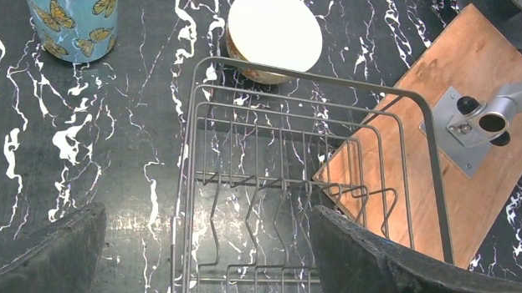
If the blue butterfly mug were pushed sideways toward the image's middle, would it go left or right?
right
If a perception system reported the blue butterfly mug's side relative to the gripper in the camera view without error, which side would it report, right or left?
left
